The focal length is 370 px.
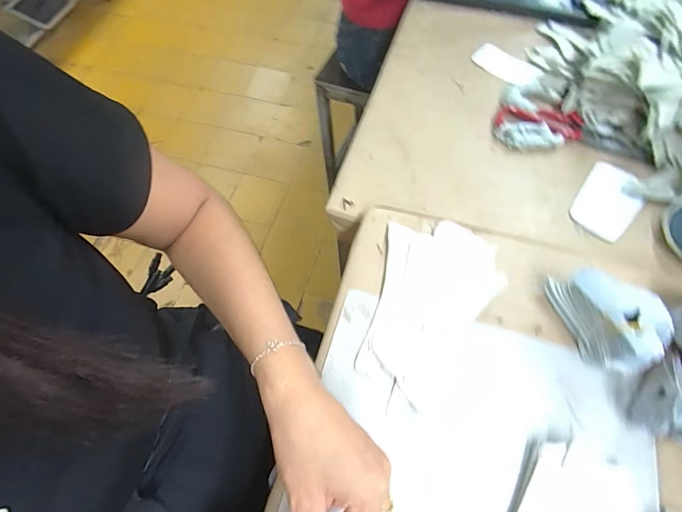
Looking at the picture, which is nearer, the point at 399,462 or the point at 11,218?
the point at 11,218

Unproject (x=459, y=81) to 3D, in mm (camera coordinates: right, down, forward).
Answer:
(186, -274, 583)

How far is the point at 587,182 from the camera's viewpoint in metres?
0.485

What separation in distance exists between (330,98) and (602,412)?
87.9 cm

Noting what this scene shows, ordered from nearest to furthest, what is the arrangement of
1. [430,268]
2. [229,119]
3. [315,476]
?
[315,476] < [430,268] < [229,119]

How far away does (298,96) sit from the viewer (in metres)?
1.605

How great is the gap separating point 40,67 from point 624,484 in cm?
50.0

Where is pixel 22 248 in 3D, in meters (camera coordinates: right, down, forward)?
(-0.147, -0.003, 0.170)

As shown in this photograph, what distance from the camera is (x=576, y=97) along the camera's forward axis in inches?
20.69

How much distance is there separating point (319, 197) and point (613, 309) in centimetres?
112.1

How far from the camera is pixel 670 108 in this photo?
45.1cm

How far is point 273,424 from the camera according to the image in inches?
9.48

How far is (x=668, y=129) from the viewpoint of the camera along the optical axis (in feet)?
1.498

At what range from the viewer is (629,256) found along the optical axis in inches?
16.87

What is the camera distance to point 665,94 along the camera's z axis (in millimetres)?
447

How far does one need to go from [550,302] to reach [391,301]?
16.6cm

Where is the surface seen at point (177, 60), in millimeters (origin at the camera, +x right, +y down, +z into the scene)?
(-781, -931, 1761)

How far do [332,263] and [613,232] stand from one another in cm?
87.7

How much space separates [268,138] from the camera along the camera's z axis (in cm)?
151.3

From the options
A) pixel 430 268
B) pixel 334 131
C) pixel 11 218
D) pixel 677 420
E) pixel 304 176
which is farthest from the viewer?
pixel 304 176

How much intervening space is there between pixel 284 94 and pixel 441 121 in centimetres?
124.2

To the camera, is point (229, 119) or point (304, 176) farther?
point (229, 119)
